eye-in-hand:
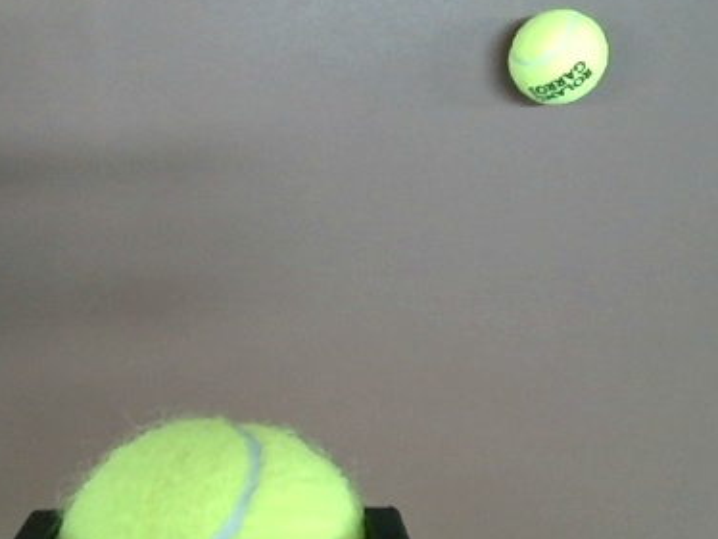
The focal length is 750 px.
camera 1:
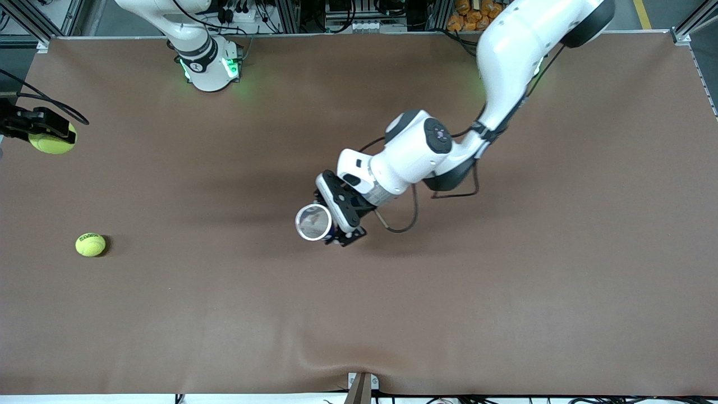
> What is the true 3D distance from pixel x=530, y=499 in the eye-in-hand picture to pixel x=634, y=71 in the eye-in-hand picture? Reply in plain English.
Somewhere around 39.1 cm.
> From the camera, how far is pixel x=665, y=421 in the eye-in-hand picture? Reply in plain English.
Maybe 71.4 cm.
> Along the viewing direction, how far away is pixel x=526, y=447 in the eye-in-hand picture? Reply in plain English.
Estimated at 70.4 cm.
